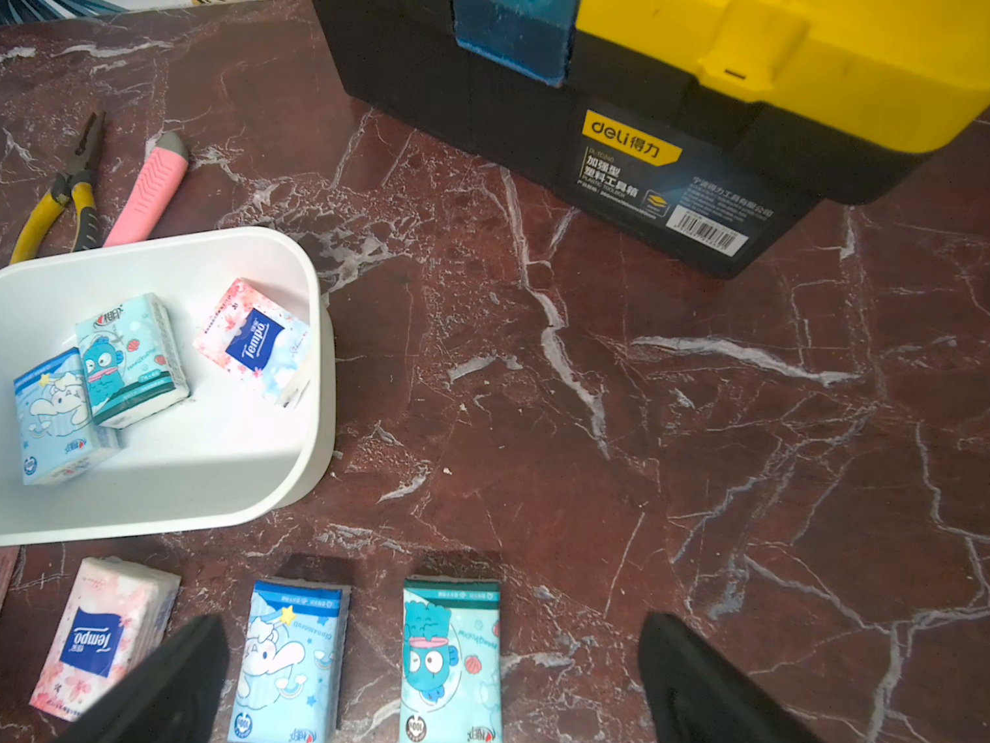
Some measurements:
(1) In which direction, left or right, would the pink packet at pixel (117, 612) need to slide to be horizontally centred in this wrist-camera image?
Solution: right
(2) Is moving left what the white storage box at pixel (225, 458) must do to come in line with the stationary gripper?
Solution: No
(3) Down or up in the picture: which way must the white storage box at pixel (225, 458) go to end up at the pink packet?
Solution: down
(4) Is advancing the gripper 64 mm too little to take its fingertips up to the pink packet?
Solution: Yes
